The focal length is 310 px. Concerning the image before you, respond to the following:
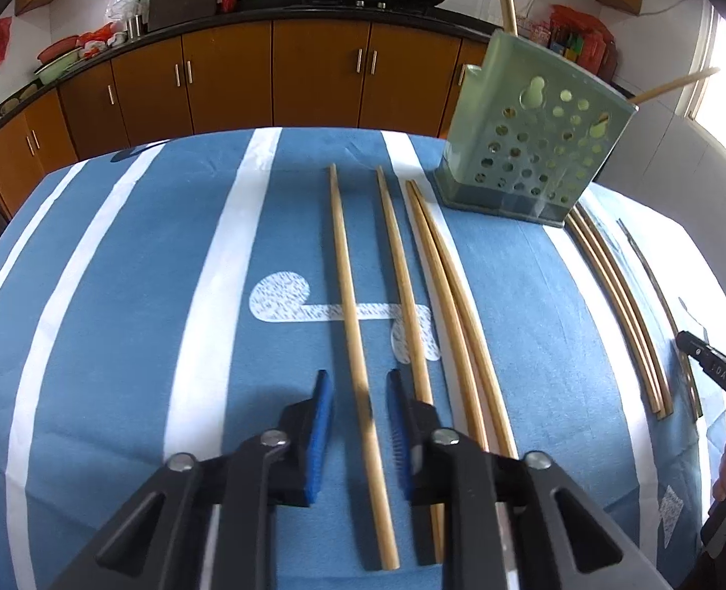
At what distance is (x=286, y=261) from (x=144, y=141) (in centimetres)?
152.0

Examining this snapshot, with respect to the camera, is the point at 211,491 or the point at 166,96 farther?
the point at 166,96

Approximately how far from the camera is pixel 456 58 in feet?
3.157

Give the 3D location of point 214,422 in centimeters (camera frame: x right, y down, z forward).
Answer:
(-6.5, 5.6, 11.5)

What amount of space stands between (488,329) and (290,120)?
132.7cm

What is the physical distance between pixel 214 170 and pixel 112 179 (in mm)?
123

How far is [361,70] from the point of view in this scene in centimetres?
100.6

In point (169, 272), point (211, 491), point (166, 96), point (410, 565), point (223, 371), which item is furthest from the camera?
point (166, 96)

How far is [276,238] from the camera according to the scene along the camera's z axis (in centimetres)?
18.4

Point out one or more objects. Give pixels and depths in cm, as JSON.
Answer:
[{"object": "pale green perforated utensil holder", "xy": [525, 138], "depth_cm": 17.3}]

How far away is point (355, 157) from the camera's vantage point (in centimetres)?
25.5

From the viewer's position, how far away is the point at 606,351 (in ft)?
0.535

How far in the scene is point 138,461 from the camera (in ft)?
0.313

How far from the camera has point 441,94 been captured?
3.645 ft

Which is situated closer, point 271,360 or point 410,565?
point 410,565

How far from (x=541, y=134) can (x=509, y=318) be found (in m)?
0.132

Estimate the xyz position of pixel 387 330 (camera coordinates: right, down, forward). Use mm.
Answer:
(13, 18, 155)

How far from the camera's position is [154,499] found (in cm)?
4.6
